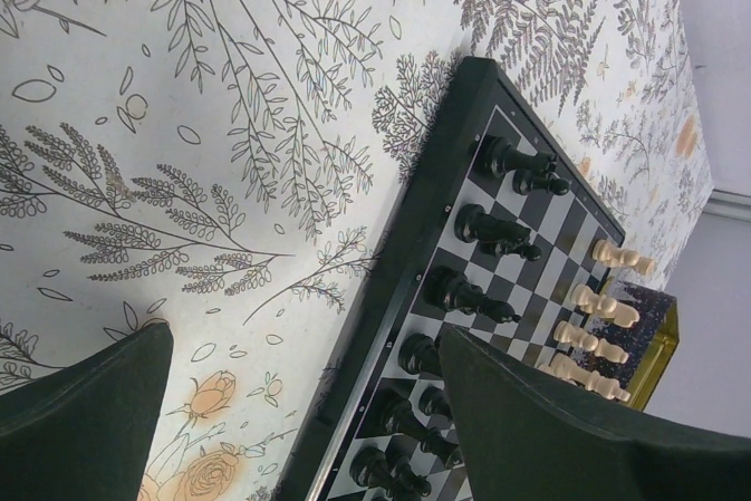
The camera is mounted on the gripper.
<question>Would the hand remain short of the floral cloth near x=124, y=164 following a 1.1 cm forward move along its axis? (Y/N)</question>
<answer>Y.</answer>
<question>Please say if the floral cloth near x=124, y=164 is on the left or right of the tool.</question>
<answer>Left.</answer>
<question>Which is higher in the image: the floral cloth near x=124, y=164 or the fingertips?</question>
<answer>The floral cloth near x=124, y=164.</answer>
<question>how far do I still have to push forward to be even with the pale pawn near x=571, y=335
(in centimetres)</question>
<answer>Roughly 11.0 cm.</answer>
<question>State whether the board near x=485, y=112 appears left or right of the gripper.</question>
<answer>Right.</answer>
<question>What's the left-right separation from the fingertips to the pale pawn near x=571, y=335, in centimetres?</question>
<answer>19.4 cm right.</answer>
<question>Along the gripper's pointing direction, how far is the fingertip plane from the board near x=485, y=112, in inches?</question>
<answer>Roughly 3.8 in.</answer>
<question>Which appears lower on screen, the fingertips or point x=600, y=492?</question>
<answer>Point x=600, y=492.</answer>
